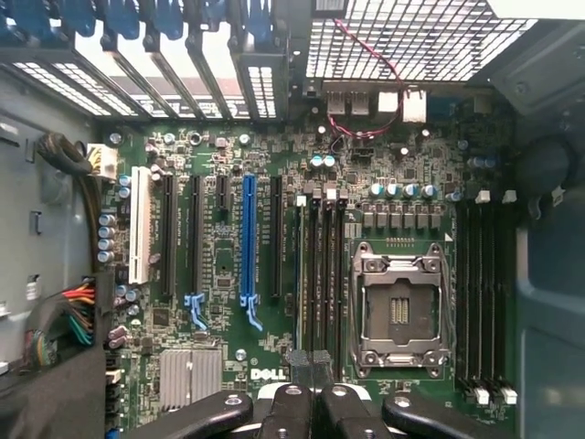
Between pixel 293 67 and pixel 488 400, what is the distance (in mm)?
281

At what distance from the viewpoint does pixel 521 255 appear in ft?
0.911

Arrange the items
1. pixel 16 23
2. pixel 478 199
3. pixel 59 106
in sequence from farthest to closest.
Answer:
pixel 478 199 → pixel 59 106 → pixel 16 23

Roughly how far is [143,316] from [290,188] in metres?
0.150

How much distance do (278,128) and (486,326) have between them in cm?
22.3

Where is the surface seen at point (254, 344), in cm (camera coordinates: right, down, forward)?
(-2.9, 9.3, 27.6)

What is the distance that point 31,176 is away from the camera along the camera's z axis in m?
0.214

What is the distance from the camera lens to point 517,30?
0.184m

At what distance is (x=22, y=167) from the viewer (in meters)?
0.206

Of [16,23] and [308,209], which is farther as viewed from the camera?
[308,209]

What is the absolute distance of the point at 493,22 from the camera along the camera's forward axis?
0.579 feet

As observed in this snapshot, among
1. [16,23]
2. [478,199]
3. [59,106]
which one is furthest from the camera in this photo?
[478,199]

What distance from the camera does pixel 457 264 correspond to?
28.0 cm

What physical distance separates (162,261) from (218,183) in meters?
0.072

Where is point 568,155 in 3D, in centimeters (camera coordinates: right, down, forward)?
(17.7, -4.3, 22.8)

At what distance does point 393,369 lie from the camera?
0.276m

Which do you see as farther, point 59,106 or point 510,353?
point 510,353

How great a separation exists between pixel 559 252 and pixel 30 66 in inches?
13.39

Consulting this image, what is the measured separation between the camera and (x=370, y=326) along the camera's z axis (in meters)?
0.275

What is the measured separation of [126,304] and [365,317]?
183 millimetres

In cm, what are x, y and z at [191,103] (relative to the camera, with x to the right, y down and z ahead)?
(-6.9, -8.2, 24.6)

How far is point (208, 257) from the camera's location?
0.913 ft
